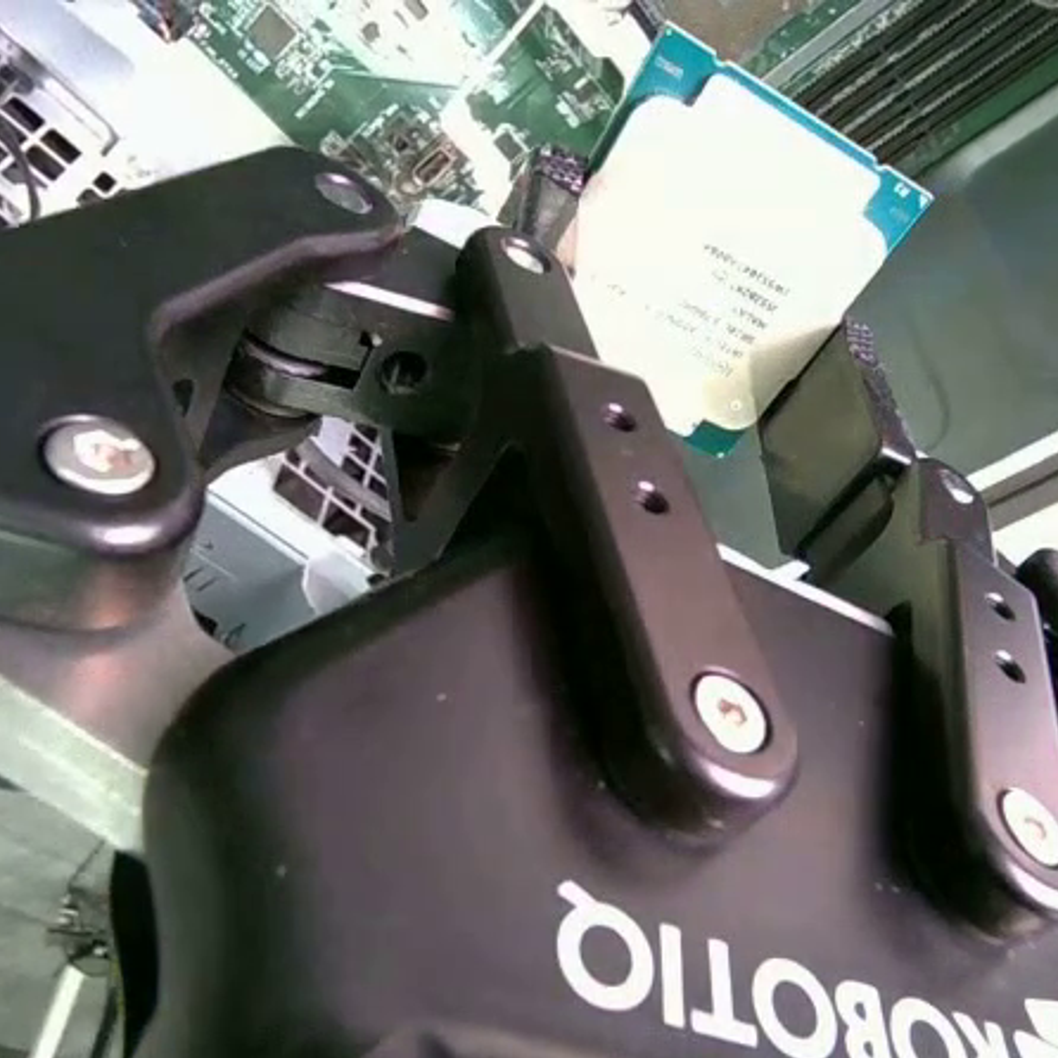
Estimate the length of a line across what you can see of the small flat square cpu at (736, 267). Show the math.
Real span ≈ 4.1 cm
Edge pixels: (589, 168), (827, 329)
Span in the image = √((827 - 589)² + (329 - 168)²) = 287 px
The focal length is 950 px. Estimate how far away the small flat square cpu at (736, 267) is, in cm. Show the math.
Distance = focal length × real span / span in the image = 950 × 4.1 / 287 = 13.6 cm
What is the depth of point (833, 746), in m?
0.073
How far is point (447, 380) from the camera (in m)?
0.103
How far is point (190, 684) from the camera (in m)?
0.065
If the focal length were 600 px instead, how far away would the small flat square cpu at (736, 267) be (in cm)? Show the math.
Distance = focal length × real span / span in the image = 600 × 4.1 / 287 = 8.6 cm
